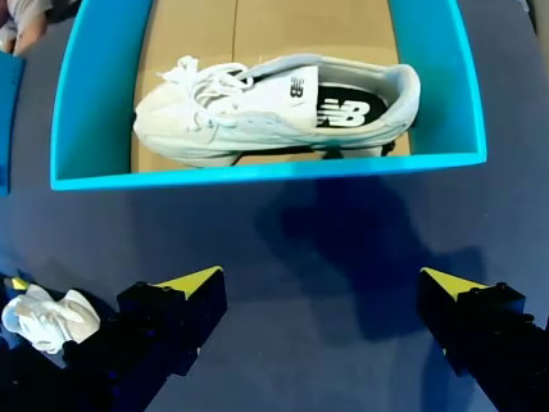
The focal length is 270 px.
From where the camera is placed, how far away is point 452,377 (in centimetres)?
30.5

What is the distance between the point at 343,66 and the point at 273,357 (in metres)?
0.356

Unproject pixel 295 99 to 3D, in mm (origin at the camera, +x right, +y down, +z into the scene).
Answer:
(15, -81, 195)

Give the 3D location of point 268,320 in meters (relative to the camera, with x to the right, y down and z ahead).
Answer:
(-0.012, 0.145, 0.324)

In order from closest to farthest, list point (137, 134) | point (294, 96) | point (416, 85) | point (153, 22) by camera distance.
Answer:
point (416, 85) < point (294, 96) < point (137, 134) < point (153, 22)

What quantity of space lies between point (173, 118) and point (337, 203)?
19.9 centimetres

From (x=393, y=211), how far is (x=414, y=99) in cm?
15.8

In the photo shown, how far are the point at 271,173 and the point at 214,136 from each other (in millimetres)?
88

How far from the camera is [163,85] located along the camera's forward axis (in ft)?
0.829

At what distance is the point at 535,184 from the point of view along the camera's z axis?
266 mm

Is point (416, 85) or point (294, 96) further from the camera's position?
point (294, 96)

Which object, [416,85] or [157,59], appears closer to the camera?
[416,85]

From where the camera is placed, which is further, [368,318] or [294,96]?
[368,318]

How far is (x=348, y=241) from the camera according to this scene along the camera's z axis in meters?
0.304

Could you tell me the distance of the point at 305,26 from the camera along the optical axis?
0.283 metres

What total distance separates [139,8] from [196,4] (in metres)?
0.090

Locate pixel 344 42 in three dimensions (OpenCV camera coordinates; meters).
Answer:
(0.080, -0.200, 0.280)

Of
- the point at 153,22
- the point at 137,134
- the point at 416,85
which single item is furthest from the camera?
the point at 153,22

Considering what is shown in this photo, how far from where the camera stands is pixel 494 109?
0.267 m

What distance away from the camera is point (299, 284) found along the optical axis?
315 mm

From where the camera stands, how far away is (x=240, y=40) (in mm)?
294

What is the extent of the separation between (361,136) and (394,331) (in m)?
0.264

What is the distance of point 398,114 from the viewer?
17.9cm
